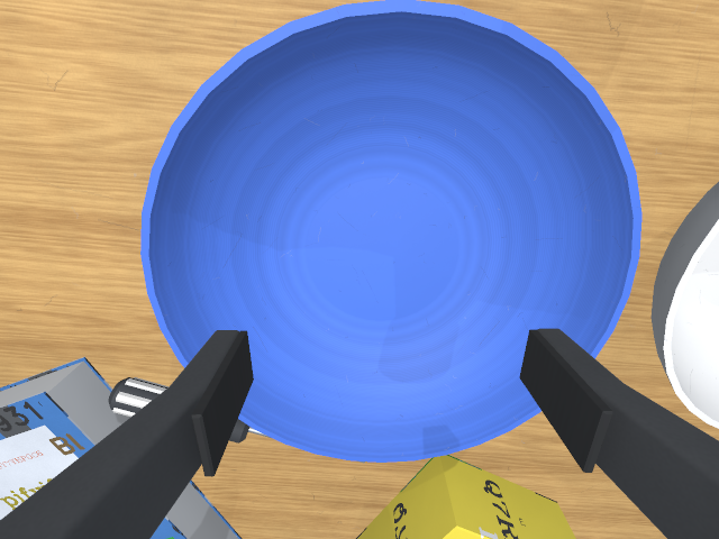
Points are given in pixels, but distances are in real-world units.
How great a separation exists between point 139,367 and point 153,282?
4.16 inches

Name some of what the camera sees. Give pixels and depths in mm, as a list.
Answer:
- book (67, 434): 190 mm
- bowl (391, 225): 169 mm

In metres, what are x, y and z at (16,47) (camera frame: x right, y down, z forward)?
(-0.142, -0.091, 0.143)

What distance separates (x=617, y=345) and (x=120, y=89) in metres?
0.285

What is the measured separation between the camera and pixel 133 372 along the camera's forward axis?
210 millimetres

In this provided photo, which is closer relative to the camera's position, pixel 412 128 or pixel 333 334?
pixel 412 128

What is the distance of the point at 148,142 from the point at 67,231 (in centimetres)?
6.6

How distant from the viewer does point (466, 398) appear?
0.593 ft

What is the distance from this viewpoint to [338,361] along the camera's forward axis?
0.631 feet

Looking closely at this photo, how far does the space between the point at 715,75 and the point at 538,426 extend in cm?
20.4

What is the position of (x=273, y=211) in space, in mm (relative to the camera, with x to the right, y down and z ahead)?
(-40, -27, 163)

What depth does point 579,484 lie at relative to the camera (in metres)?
0.250

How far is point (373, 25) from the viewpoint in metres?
0.105

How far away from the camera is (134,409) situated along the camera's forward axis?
196mm

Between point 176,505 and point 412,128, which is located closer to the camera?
point 412,128

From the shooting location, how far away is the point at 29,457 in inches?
7.76

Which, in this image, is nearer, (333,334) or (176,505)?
(333,334)

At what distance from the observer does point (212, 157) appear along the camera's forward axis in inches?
5.20
